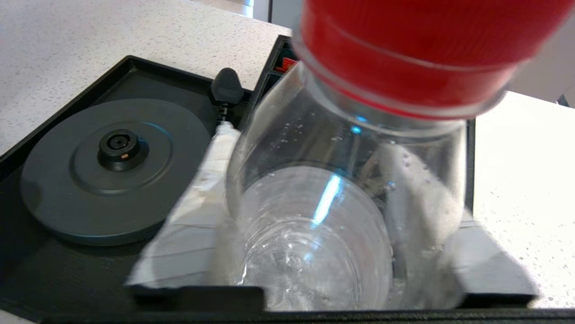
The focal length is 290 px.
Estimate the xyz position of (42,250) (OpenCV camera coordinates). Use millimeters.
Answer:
(-152, 52, 176)

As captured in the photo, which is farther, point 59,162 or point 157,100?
point 157,100

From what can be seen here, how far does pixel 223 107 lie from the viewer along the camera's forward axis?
0.840 feet

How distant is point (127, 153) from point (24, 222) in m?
0.075

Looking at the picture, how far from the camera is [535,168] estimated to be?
28.8cm

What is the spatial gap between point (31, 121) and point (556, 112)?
56.4 centimetres

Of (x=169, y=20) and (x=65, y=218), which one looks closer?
(x=65, y=218)

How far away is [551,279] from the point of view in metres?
0.216

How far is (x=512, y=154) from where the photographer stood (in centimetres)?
29.6

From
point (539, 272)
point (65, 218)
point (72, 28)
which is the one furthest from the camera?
point (72, 28)

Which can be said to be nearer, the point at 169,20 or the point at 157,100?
the point at 157,100

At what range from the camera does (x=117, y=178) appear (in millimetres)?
194

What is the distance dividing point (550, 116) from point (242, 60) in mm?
378

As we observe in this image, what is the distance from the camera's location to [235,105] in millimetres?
261

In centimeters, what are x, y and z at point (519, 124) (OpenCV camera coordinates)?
(26.6, -4.7, 33.1)

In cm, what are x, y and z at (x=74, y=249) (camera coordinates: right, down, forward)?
(-13.4, 5.2, 18.0)

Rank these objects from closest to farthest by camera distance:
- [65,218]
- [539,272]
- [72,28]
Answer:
[65,218] → [539,272] → [72,28]

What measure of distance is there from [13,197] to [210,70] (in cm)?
20.0

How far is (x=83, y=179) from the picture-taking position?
0.623 ft

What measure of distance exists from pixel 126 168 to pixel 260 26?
284 millimetres

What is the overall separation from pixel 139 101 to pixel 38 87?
0.371 ft

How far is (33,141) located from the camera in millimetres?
219

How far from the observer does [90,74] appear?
285 mm
